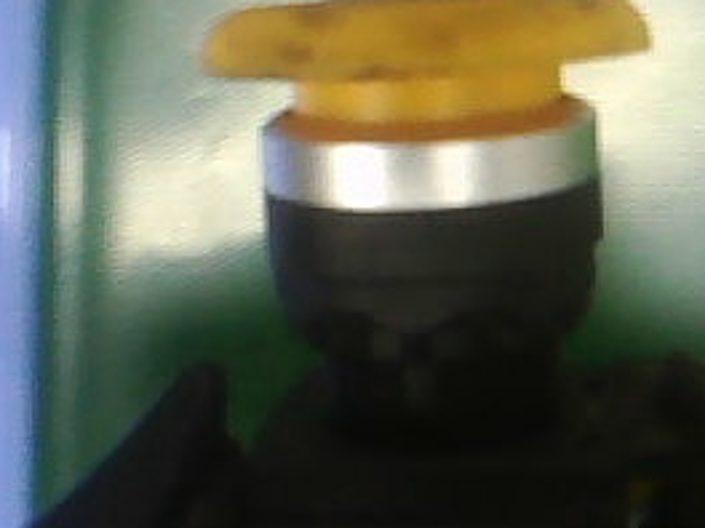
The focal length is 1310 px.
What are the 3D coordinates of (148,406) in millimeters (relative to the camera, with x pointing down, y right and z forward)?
(20, -28, 187)

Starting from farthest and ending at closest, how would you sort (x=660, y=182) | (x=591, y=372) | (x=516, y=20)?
(x=660, y=182)
(x=591, y=372)
(x=516, y=20)

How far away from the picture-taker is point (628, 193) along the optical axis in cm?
15.2

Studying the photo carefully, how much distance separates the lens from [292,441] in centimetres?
11.2

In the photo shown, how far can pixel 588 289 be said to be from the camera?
112 millimetres

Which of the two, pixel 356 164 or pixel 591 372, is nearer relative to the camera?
pixel 356 164

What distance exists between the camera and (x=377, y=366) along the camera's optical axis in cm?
10.7

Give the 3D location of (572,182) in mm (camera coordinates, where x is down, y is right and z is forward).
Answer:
(-7, 18, 107)

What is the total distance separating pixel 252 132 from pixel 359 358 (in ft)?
0.186

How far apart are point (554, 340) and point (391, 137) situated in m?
0.023

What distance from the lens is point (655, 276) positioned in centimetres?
15.3

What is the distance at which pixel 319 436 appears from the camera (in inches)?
4.43

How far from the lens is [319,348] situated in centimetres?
11.0

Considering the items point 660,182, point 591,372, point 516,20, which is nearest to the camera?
point 516,20

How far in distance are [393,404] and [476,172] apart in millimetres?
20

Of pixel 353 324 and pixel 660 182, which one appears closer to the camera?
pixel 353 324

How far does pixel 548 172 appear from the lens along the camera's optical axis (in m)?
0.104

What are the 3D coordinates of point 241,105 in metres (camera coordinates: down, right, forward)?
(-0.019, -0.013, 0.158)

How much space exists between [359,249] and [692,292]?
64 millimetres

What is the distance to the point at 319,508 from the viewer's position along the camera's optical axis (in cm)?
10.5

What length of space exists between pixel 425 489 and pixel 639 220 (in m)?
0.061

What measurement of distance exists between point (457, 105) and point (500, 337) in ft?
0.063
